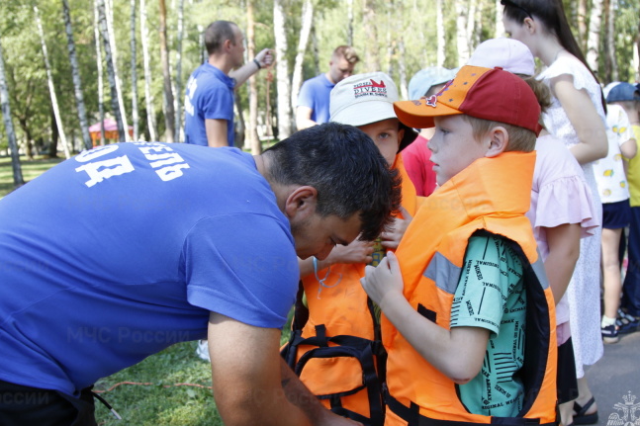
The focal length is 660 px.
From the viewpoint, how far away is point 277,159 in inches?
72.8

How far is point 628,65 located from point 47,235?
37.2m

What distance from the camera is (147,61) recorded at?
30.2 m

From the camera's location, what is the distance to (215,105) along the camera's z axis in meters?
4.86

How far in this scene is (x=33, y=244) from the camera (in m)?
1.57

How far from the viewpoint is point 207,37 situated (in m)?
5.15

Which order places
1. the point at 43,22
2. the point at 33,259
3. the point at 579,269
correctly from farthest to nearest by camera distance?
the point at 43,22 → the point at 579,269 → the point at 33,259

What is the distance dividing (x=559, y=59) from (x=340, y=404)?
2.09 metres

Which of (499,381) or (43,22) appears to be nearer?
(499,381)

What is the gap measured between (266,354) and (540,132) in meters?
1.82

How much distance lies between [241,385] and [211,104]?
3.59 m

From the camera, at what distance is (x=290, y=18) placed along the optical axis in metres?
31.3

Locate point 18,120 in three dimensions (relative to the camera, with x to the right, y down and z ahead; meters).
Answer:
(-18.97, -5.84, 41.61)

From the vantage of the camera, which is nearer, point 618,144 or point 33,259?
point 33,259

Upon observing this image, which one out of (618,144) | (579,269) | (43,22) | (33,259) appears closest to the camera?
(33,259)

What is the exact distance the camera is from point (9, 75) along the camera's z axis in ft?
125

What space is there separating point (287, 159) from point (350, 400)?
91 cm

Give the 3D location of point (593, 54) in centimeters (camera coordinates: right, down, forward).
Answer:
(603, -349, 1489)

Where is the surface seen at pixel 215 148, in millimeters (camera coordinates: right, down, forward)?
(-300, -183, 1898)

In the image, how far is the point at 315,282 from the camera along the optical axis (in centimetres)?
233

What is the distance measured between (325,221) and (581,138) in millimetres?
1927

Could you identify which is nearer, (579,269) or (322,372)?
(322,372)

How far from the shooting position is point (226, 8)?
2276 cm
